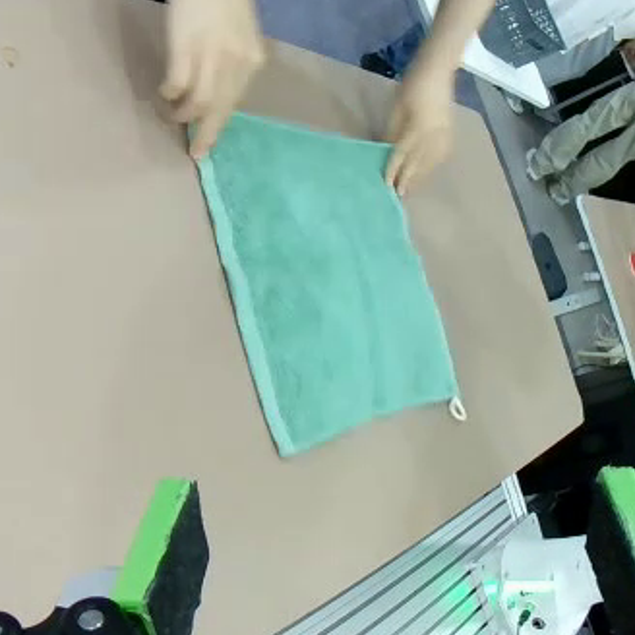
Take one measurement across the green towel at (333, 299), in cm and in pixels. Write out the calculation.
Actual size ≈ 33.0 cm
Edge pixels: (287, 123), (365, 421)
Apparent size = √((365 − 287)² + (421 − 123)²) = 308 px
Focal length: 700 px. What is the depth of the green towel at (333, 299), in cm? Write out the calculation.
Distance from the camera = focal length × actual size ÷ apparent size = 700 × 33.0 ÷ 308 = 75.0 cm
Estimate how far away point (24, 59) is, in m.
0.483
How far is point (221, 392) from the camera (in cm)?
55.8
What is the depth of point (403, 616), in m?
0.847
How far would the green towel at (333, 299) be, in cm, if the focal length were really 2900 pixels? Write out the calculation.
Distance from the camera = focal length × actual size ÷ apparent size = 2900 × 33.0 ÷ 308 = 310.7 cm
